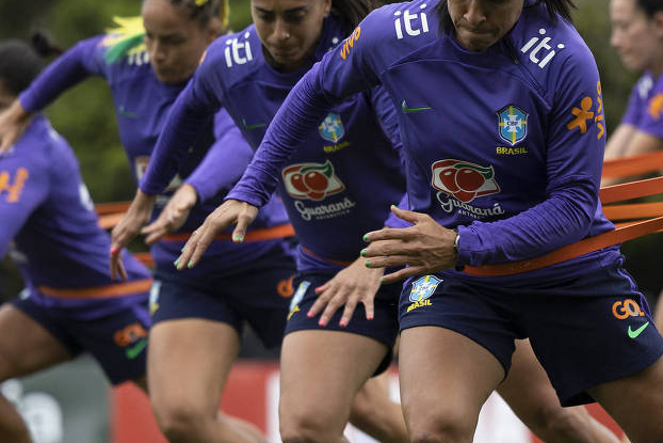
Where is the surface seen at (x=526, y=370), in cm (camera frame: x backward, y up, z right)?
(-978, -46, 60)

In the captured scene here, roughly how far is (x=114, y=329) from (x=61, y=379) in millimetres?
13137

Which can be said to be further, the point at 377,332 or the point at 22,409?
the point at 22,409

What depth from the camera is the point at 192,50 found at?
12.5m

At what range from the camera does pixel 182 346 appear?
1248 cm

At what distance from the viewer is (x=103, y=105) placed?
153ft

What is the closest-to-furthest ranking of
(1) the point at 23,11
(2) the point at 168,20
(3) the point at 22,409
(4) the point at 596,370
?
1. (4) the point at 596,370
2. (2) the point at 168,20
3. (3) the point at 22,409
4. (1) the point at 23,11

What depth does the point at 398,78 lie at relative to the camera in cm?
858

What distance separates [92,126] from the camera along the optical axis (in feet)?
151

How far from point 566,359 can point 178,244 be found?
4.69 metres

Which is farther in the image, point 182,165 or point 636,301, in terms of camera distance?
point 182,165

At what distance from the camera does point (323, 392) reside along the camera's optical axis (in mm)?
9989

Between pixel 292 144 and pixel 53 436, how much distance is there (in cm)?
1840

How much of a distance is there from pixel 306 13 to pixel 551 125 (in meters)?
2.01

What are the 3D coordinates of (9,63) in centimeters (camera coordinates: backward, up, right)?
(-1524, 76, -156)

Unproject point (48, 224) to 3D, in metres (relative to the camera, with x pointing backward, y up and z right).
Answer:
(-14.41, -0.01, -1.29)

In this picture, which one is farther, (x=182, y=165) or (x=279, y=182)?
(x=182, y=165)

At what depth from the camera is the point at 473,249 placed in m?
7.89

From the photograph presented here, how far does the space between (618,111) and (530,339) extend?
3288cm

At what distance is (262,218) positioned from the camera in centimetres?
1294

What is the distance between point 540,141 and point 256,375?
18932mm

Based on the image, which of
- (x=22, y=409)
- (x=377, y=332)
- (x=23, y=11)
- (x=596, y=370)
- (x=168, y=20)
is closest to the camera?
(x=596, y=370)

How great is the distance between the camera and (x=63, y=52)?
15.0m
